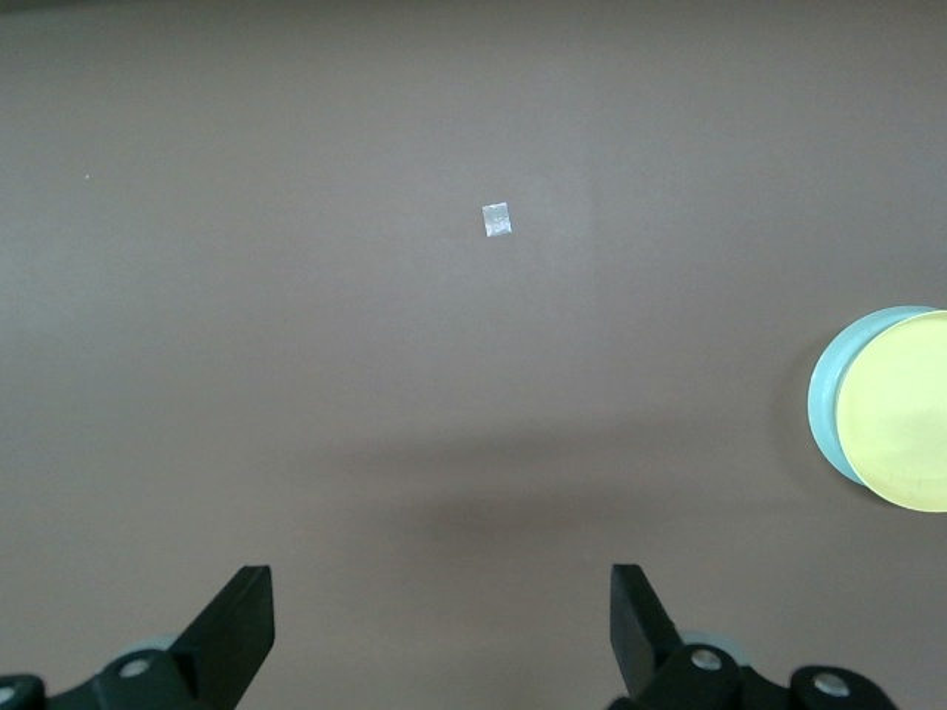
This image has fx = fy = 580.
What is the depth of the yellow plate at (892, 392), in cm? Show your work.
True span ~ 15.5 cm
Opposite edges: (891, 327), (891, 500)
Span in the image = 500 - 327 = 173 px
Depth = focal length * true span / span in the image = 580 * 15.5 / 173 = 52.0 cm
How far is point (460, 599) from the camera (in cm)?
60.4
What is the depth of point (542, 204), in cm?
54.9
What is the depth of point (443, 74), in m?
0.540
